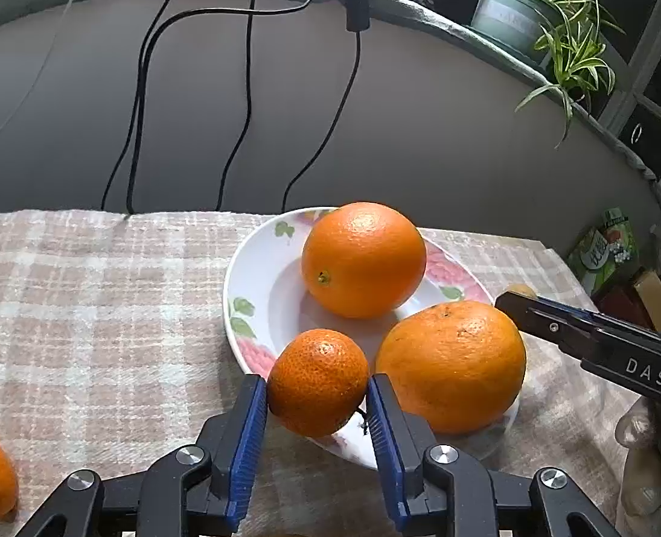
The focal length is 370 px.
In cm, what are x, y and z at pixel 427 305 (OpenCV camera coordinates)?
(6.6, 2.4, 24.5)

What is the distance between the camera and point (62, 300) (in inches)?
6.48

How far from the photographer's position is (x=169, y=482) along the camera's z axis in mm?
65

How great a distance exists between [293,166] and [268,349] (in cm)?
29.1

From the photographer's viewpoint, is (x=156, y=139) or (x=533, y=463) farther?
(x=156, y=139)

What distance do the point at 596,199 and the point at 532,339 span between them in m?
0.564

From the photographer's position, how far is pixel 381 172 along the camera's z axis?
17.91 inches

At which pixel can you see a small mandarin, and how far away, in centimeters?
(319, 381), 10.9 centimeters

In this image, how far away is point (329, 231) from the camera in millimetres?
189

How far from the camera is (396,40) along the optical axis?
0.333 metres

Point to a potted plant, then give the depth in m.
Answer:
(536, 9), 0.363 m

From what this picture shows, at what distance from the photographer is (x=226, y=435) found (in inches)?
3.34

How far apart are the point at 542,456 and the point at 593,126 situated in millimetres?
561

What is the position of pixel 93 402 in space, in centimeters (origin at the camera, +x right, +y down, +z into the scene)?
(-10.8, 6.0, 13.6)

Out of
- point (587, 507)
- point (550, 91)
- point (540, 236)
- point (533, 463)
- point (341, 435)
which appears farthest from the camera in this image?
point (540, 236)

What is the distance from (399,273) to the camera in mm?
192

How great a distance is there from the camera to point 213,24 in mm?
273

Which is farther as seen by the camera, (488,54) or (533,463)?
(488,54)

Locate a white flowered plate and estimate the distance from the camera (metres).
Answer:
[258, 287], 0.191 metres

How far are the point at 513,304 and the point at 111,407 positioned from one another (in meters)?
0.207
